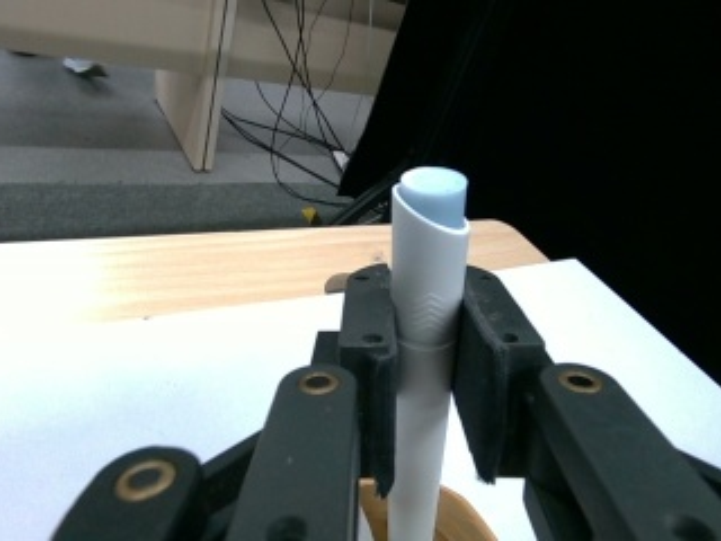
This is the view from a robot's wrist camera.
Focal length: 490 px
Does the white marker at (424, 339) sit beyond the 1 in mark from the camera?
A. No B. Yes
B

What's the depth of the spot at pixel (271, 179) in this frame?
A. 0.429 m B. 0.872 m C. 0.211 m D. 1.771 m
D

